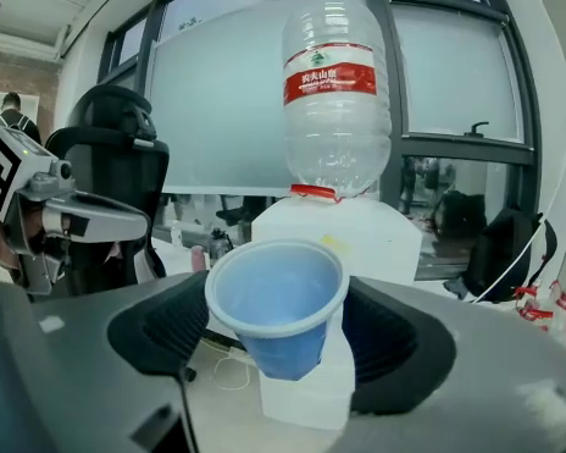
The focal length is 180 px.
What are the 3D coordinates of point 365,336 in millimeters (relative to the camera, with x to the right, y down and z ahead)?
(39, 53, 81)

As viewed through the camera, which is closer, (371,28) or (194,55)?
(371,28)

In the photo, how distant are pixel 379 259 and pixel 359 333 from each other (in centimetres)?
22.5

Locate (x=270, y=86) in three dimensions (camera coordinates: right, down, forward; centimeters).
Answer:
(-6.2, -69.9, 75.8)

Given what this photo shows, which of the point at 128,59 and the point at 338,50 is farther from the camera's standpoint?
the point at 128,59

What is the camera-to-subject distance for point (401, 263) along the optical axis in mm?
274

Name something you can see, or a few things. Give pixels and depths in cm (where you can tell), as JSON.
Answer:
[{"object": "cup", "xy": [278, 304], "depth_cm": 11.5}, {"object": "white water dispenser", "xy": [338, 247]}]

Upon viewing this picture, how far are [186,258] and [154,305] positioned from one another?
111.8 cm

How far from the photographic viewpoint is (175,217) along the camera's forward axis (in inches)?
50.68

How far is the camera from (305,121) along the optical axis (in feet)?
0.968

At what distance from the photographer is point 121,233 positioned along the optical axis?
0.147 m

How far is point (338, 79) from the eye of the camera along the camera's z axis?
238mm

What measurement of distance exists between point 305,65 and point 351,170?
211 mm

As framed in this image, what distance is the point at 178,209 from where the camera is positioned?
125.4cm

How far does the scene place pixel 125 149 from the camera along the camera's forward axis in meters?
0.365

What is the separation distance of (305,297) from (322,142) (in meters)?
0.268

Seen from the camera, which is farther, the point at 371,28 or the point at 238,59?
the point at 238,59

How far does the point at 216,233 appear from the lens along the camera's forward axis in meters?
0.924
